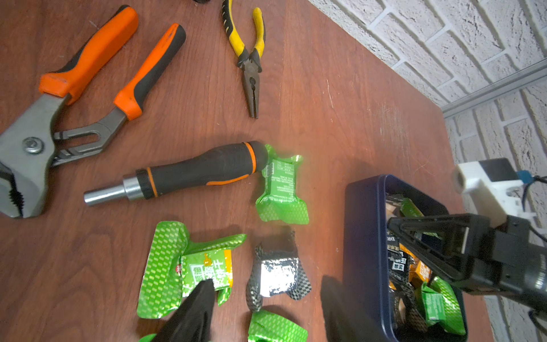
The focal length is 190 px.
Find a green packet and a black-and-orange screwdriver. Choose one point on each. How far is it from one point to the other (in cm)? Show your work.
Green packet: at (280, 204), depth ~ 21.2 cm
Black-and-orange screwdriver: at (230, 162), depth ~ 17.9 cm
Gap in the image plane ~ 6.4 cm
Depth gap = 21.2 - 17.9 = 3.3 cm
Straight-line distance = sqrt(gap in the image plane**2 + depth gap**2) = sqrt(6.4**2 + 3.3**2) = 7.2 cm
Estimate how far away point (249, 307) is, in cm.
18.7
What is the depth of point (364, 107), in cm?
39.0
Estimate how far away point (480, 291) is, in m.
0.20
